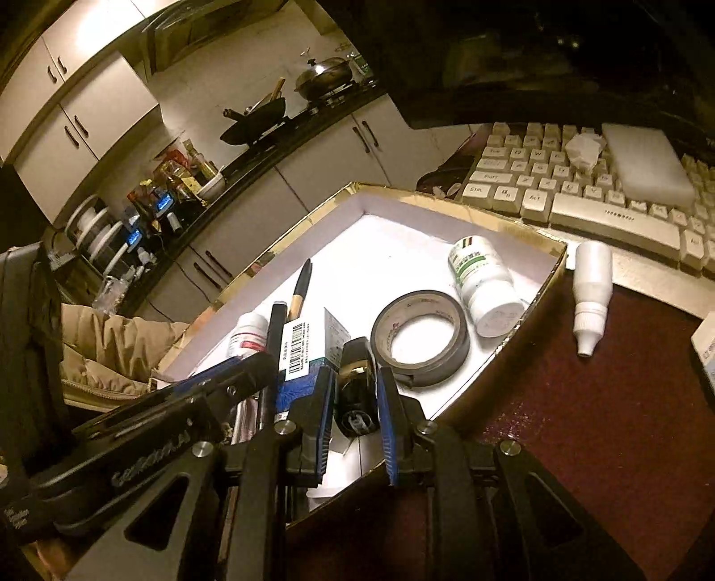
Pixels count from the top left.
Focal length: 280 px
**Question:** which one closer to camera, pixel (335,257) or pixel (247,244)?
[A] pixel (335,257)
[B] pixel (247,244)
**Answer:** A

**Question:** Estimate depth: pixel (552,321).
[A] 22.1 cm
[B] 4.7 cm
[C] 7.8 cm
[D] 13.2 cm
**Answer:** D

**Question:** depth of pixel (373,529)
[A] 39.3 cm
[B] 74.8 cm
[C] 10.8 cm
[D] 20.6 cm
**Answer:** C

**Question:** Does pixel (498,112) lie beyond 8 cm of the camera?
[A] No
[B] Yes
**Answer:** B

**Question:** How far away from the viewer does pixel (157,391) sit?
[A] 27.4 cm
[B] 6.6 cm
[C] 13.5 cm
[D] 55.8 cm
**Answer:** C

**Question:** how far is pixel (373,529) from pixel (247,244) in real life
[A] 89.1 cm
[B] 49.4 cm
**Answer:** A

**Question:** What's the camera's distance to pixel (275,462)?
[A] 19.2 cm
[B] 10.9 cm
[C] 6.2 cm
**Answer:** C

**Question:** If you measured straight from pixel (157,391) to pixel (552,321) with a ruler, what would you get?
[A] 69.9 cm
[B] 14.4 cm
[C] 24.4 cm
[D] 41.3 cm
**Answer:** C

